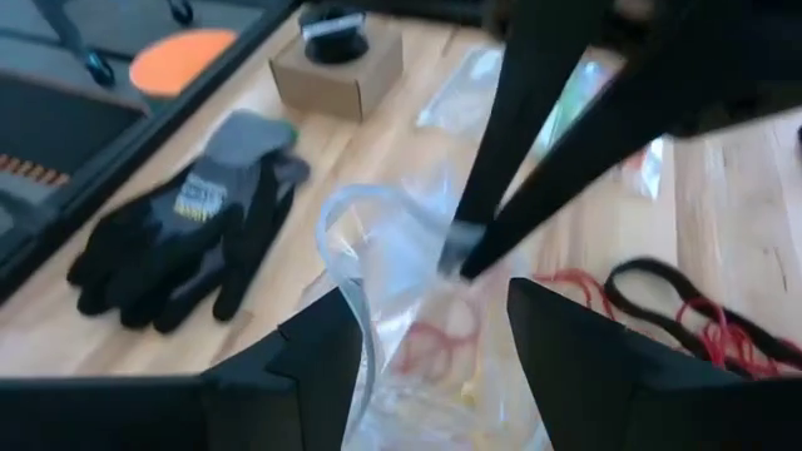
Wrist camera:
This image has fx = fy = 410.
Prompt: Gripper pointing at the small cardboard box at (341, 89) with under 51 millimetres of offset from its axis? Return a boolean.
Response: False

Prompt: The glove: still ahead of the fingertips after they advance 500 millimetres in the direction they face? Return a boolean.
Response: False

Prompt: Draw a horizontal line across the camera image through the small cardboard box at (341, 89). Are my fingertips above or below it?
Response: Below

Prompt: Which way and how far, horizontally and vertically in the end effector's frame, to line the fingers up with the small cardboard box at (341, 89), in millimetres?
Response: 74 left, 48 up

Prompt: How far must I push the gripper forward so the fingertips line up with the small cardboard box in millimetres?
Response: 333

